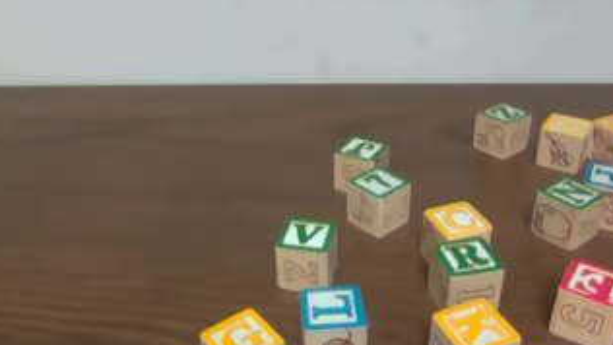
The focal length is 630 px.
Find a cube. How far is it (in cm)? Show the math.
Pixel: (592, 293)
Endpoints: (578, 342), (603, 268)
Apparent size = √((603 - 578)² + (342 - 268)²) = 78 px
True size ≈ 3.9 cm
Distance from the camera = focal length × true size / apparent size = 630 × 3.9 / 78 = 31.5 cm
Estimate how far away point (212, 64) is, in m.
0.626
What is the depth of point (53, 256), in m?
0.403
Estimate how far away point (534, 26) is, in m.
0.567
